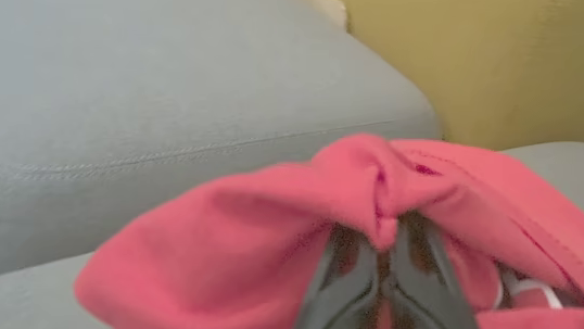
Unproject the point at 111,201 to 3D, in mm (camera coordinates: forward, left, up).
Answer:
(511, 160, -33)

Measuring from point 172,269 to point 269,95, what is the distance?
20.73 inches

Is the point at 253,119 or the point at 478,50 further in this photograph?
the point at 478,50

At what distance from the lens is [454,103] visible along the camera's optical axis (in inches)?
29.38

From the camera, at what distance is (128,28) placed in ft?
2.244

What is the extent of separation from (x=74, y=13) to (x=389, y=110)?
0.409m

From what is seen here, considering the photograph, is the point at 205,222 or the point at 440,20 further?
the point at 440,20

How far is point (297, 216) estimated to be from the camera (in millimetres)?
92

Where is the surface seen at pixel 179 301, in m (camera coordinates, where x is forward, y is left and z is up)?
(0.100, 0.020, -0.025)

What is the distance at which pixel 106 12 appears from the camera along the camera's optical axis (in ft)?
2.361

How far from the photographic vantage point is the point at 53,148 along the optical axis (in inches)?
20.01

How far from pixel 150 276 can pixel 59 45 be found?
1.963 feet

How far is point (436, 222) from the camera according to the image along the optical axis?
91mm

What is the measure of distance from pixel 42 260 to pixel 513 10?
586 mm

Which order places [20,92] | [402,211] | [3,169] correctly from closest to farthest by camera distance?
1. [402,211]
2. [3,169]
3. [20,92]

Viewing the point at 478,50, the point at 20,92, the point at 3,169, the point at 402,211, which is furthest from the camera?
the point at 478,50

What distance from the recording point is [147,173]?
525mm

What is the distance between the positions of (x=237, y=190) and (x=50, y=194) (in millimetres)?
446

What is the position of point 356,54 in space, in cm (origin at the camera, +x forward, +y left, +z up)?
(78.5, -9.7, 16.3)

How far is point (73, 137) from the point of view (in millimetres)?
518

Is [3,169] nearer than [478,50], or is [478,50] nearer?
[3,169]

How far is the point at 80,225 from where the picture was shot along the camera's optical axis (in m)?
0.505

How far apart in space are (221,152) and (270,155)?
0.052 meters
